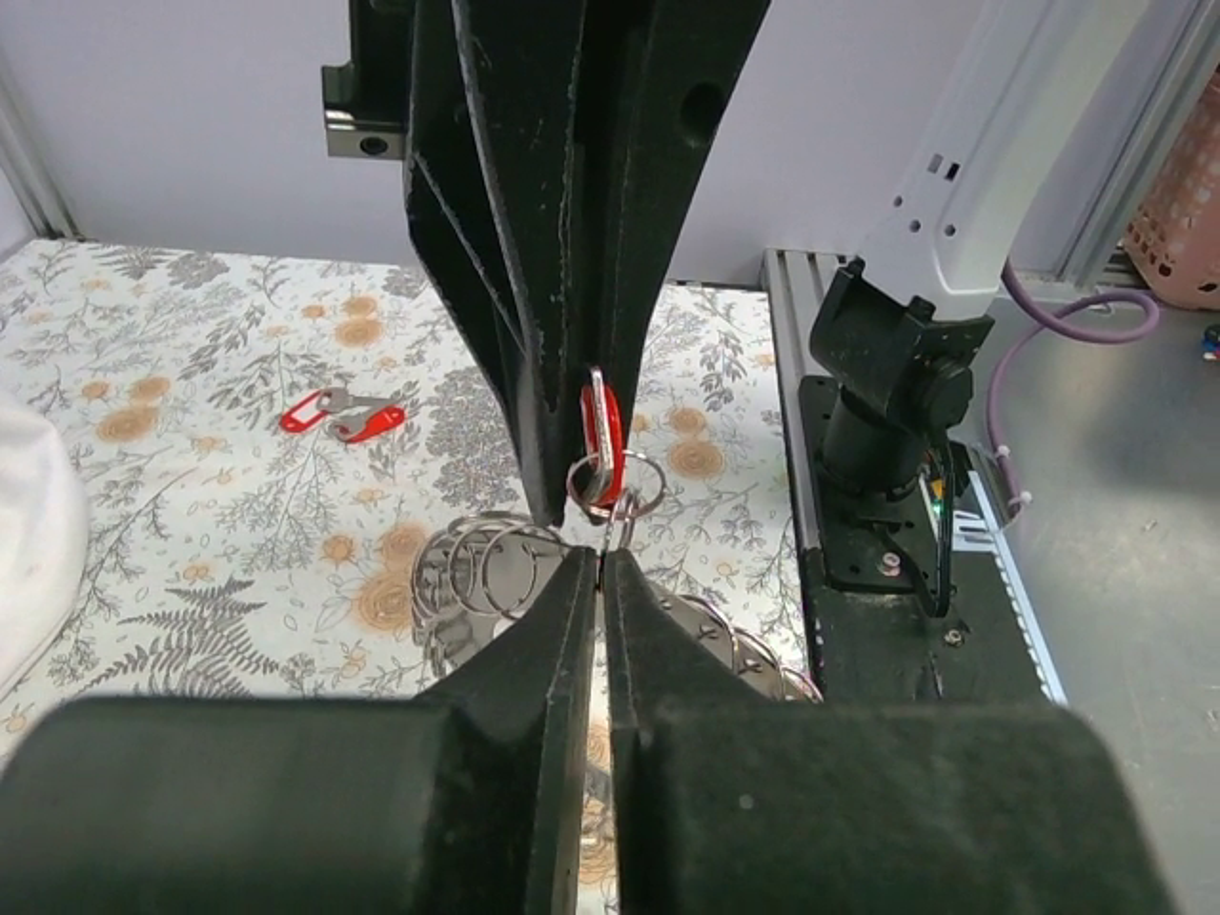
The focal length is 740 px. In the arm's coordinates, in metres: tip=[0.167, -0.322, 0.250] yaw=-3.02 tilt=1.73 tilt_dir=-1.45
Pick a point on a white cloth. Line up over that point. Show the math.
White cloth: pixel (44, 515)
Going straight down, the gripper lands at: (595, 559)
Offset right in the picture ≈ -0.323 m
Offset up in the picture ≈ 0.207 m
Picture right, in the arm's axes = (cos(yaw), sin(yaw)) = (cos(-3.02), sin(-3.02)) = (-0.993, -0.121)
Picture up, in the arm's axes = (-sin(yaw), cos(yaw)) = (0.121, -0.993)
Move = offset right · picture right + offset up · picture up = -0.323 · (-0.993, -0.121) + 0.207 · (0.121, -0.993) = (0.346, -0.166) m
New position = tip + move = (0.167, -0.322) + (0.346, -0.166) = (0.513, -0.488) m
Distance to move = √(0.346² + (-0.166)²) = 0.384 m
Lined up already (within 0.02 m)? 0.384 ≥ 0.02, so no
